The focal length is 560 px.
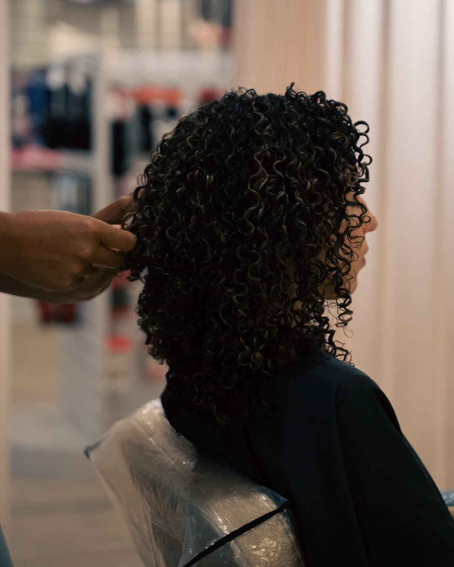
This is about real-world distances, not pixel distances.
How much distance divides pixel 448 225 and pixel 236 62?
1.08 metres

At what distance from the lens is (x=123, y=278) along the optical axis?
2.88 metres

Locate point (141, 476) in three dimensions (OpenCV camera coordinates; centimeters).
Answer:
(-17, 38, 110)

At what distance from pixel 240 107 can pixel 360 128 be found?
1.00 metres

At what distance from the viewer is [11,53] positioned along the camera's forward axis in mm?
6938

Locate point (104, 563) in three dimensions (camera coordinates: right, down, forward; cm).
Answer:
(-49, 112, 225)

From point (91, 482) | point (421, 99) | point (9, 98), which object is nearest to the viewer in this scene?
point (421, 99)

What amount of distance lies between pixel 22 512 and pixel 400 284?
2032mm

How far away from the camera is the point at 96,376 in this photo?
330 centimetres

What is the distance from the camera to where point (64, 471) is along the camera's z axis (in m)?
3.05

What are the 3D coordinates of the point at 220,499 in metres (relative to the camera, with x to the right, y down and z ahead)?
(-0.01, 0.35, 0.92)

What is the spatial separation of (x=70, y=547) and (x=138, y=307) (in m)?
1.68

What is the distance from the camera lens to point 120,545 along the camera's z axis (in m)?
2.39

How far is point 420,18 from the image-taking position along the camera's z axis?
1.78 metres

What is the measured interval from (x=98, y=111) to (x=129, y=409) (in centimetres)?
197

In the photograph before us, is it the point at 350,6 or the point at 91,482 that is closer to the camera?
the point at 350,6

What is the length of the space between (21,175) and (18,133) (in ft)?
9.49

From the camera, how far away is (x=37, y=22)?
23.0ft

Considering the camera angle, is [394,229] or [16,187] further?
[16,187]

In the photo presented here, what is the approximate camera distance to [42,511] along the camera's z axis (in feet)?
8.73

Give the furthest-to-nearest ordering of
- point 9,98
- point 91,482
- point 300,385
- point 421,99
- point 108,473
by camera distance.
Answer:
point 91,482, point 9,98, point 421,99, point 108,473, point 300,385

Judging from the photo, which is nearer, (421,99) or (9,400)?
(421,99)

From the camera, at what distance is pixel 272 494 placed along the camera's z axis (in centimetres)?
91
